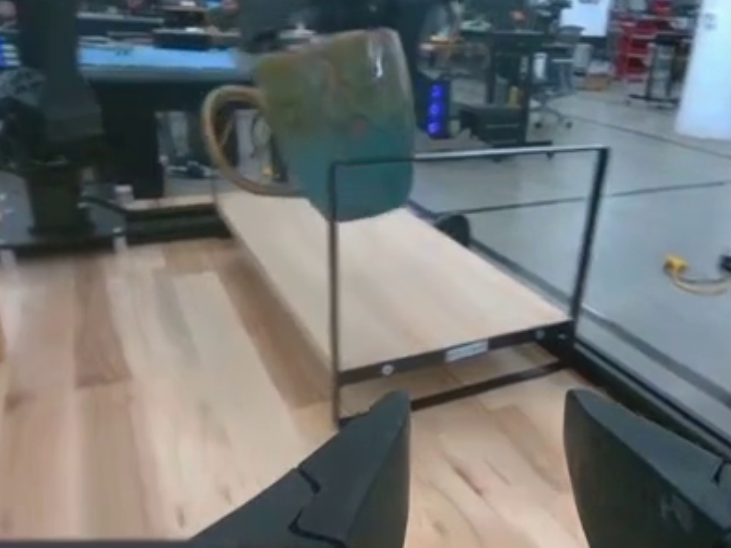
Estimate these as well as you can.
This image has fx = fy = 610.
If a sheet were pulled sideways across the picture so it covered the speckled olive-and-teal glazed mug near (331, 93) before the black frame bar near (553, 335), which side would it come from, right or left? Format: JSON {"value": "left"}
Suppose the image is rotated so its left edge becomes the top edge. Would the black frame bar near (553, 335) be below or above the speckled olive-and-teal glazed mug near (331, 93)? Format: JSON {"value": "below"}
